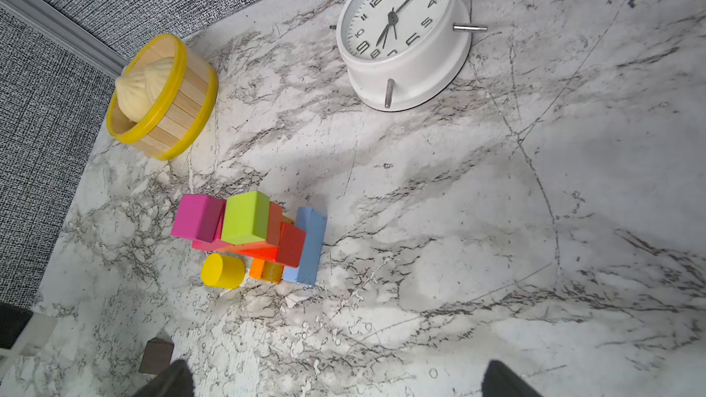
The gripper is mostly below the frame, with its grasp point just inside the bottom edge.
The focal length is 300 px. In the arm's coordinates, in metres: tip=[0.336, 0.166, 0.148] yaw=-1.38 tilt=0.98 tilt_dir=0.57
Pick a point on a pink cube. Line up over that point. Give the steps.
Pink cube: at (200, 208)
Spot straight below the gripper: (431, 362)
Error right in the picture ≈ -0.121 m
Error up in the picture ≈ 0.092 m
Picture right, in the arm's axes = (cos(yaw), sin(yaw)) = (cos(-1.38), sin(-1.38)) = (0.190, -0.982)
Picture up, in the arm's axes = (-sin(yaw), cos(yaw)) = (0.982, 0.190)
Move = error right × picture right + error up × picture up = -0.121 × (0.190, -0.982) + 0.092 × (0.982, 0.190) = (0.067, 0.136) m
Goal = tip + move = (0.336, 0.166) + (0.067, 0.136) = (0.403, 0.302) m
Distance to move = √(0.067² + 0.136²) = 0.152 m
Lined up to begin with (within 0.02 m)? 0.152 ≥ 0.02, so no
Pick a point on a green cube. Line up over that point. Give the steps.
Green cube: at (248, 208)
Spot straight below the gripper: (431, 362)
Error right in the picture ≈ -0.092 m
Error up in the picture ≈ 0.091 m
Picture right, in the arm's axes = (cos(yaw), sin(yaw)) = (cos(-1.38), sin(-1.38)) = (0.190, -0.982)
Picture up, in the arm's axes = (-sin(yaw), cos(yaw)) = (0.982, 0.190)
Move = error right × picture right + error up × picture up = -0.092 × (0.190, -0.982) + 0.091 × (0.982, 0.190) = (0.072, 0.108) m
Goal = tip + move = (0.336, 0.166) + (0.072, 0.108) = (0.408, 0.274) m
Distance to move = √(0.072² + 0.108²) = 0.130 m
Lined up to begin with (within 0.02 m)? 0.130 ≥ 0.02, so no
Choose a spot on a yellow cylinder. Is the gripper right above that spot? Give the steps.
Yellow cylinder: at (224, 271)
Spot straight below the gripper: (431, 362)
Error right in the picture ≈ -0.181 m
Error up in the picture ≈ 0.073 m
Picture right, in the arm's axes = (cos(yaw), sin(yaw)) = (cos(-1.38), sin(-1.38)) = (0.190, -0.982)
Picture up, in the arm's axes = (-sin(yaw), cos(yaw)) = (0.982, 0.190)
Move = error right × picture right + error up × picture up = -0.181 × (0.190, -0.982) + 0.073 × (0.982, 0.190) = (0.037, 0.192) m
Goal = tip + move = (0.336, 0.166) + (0.037, 0.192) = (0.373, 0.358) m
Distance to move = √(0.037² + 0.192²) = 0.196 m
Lined up (within 0.02 m)? 0.196 ≥ 0.02, so no
